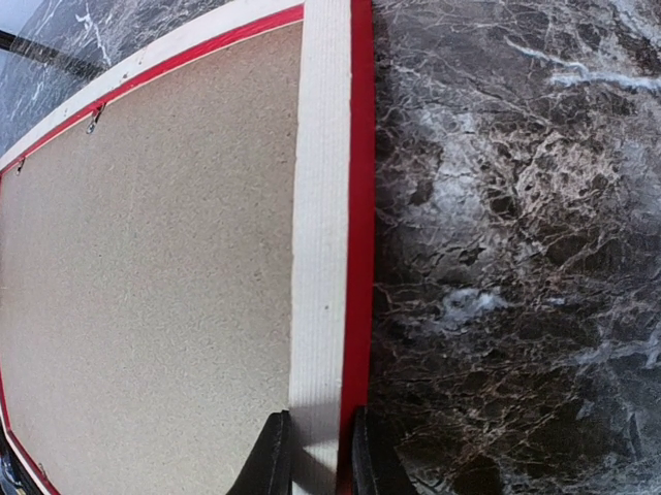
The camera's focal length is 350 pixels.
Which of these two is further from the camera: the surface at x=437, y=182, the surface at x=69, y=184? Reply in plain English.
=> It's the surface at x=69, y=184.
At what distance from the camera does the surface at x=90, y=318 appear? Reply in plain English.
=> The camera is 16.1 cm from the surface at x=90, y=318.
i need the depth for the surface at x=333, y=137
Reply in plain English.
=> About 9.0 cm from the camera.
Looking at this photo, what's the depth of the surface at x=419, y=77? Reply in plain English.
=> The surface at x=419, y=77 sits about 9.7 cm away.
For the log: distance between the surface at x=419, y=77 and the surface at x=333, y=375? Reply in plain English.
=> Around 9.0 cm.
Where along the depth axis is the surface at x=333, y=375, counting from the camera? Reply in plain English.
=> Maybe 8.6 cm.
